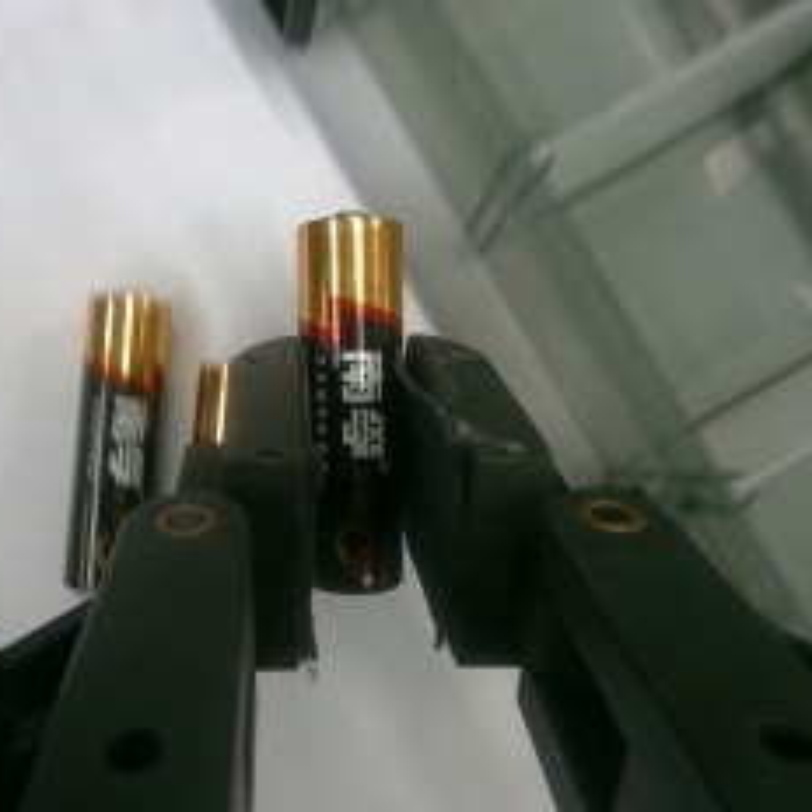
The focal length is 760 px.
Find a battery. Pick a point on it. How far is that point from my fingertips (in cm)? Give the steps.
Where the fingertips would meet: pixel (356, 464), depth ≈ 11.2 cm
Battery: pixel (131, 323), depth ≈ 12.6 cm
Ahead = object depth - fingertip depth = 12.6 - 11.2 = 1.4 cm
Right of the fingertips ≈ -3.6 cm
Down from the fingertips ≈ -2.2 cm
Straight-line distance = √(ahead² + right² + down²) = √(1.4² + (-3.6)² + (-2.2)²) = 4.4 cm
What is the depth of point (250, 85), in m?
0.139
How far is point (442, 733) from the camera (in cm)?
13.3
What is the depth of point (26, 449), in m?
0.138
